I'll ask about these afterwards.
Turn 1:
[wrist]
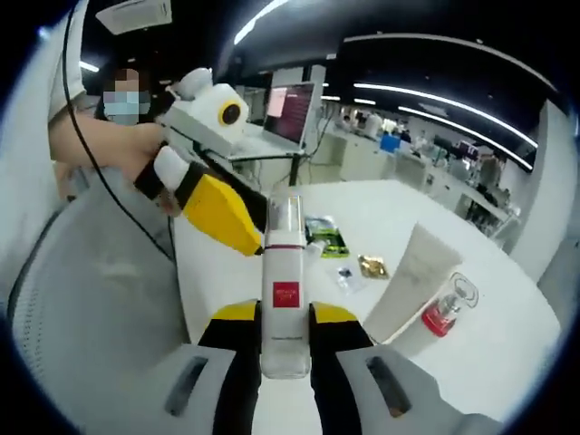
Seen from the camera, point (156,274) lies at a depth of 279 millimetres.
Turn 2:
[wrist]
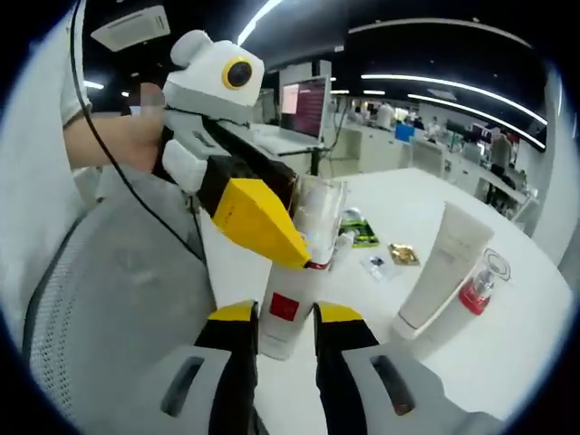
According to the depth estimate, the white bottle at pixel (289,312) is 96 millimetres from the camera.
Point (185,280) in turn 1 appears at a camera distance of 284 millimetres.
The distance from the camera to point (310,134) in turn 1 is 591 millimetres.
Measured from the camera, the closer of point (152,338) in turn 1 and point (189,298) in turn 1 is point (152,338) in turn 1.
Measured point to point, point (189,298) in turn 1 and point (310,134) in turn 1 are 572 millimetres apart.
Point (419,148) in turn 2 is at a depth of 1531 millimetres.
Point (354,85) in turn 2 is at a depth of 3885 millimetres.
